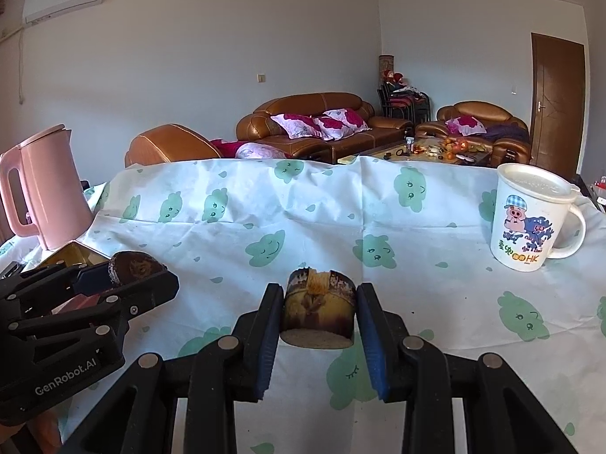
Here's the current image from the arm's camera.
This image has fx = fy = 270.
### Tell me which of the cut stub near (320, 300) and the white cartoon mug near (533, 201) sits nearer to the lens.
the cut stub

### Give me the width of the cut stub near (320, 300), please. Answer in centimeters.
about 3.0 centimeters

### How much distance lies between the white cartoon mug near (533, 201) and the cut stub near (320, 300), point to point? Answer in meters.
about 0.226 meters

